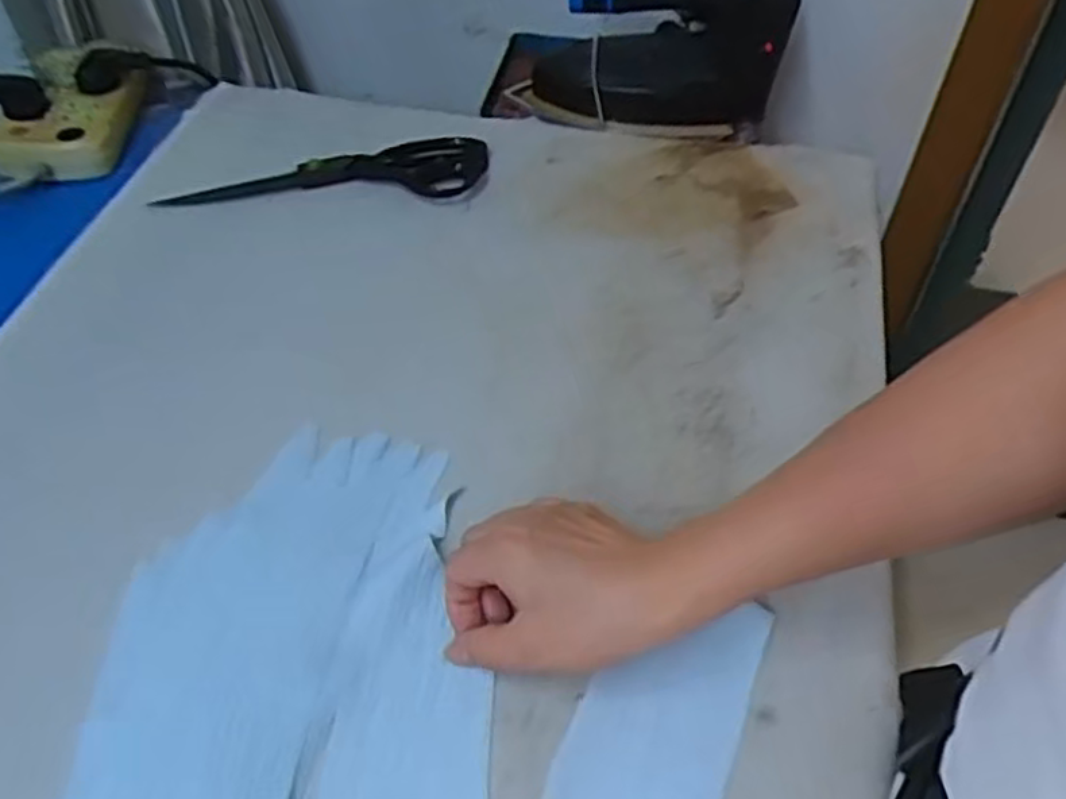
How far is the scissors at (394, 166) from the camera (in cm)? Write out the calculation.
Edge pixels: (154, 200), (468, 192)
Physical size parallel to the image plane ≈ 26.0 cm
Apparent size = √((468 - 154)² + (200 - 192)²) = 314 px
Focal length ≈ 890 px
Depth = focal length · physical size / apparent size = 890 · 26.0 / 314 = 73.7 cm
